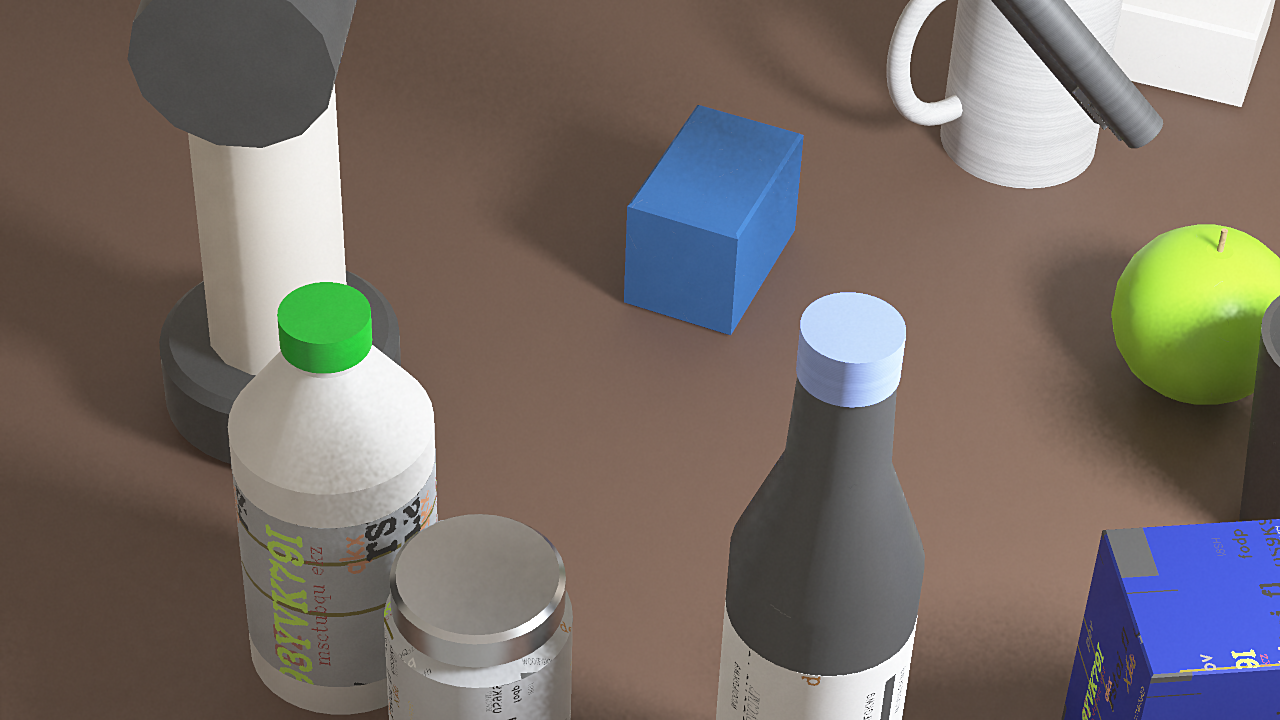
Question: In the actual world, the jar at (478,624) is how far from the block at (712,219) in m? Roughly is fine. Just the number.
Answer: 0.28

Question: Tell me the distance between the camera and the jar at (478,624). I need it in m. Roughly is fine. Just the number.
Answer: 0.83

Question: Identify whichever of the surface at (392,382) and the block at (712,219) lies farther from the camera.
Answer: block at (712,219)

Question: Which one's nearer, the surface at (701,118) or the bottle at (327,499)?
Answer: bottle at (327,499)

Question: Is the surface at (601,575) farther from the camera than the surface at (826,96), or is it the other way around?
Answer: surface at (826,96)

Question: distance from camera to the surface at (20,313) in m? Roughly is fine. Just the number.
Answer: 1.09

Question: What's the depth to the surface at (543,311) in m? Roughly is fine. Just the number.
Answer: 1.10

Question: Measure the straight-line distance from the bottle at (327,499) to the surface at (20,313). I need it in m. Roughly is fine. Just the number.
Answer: 0.28

